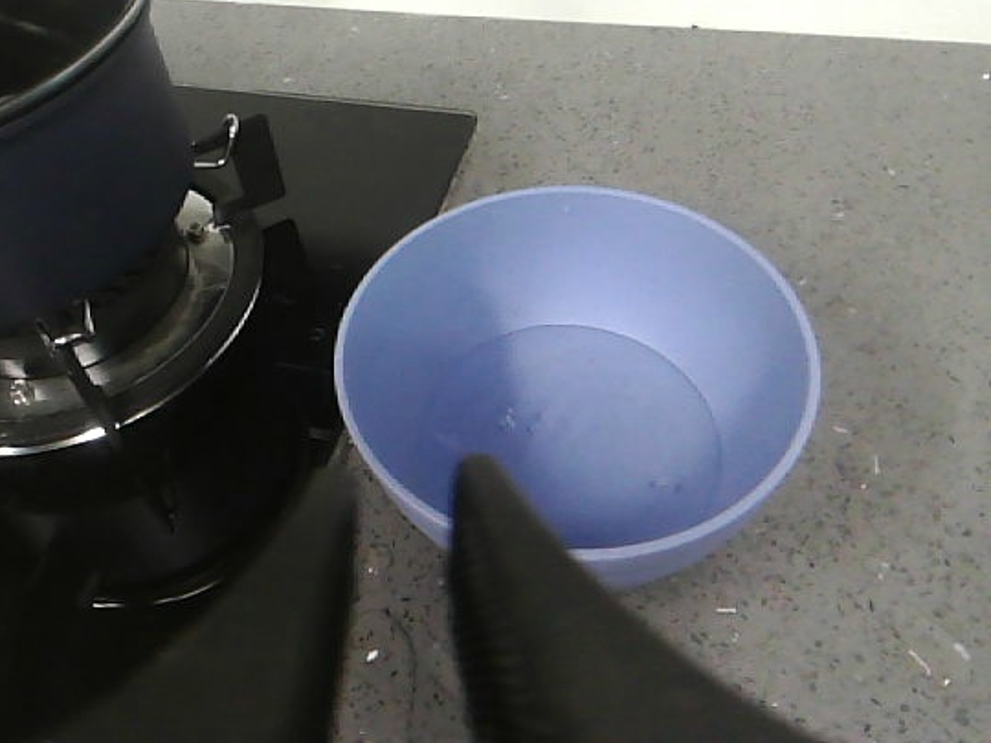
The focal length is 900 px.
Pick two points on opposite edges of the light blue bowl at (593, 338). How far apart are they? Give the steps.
Actual size ≈ 14.5 cm
Edges: (341, 322), (809, 434)
Apparent size = √((809 - 341)² + (434 - 322)²) = 481 px
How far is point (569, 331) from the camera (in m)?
0.357
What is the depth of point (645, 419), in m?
0.338
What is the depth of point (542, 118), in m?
0.487
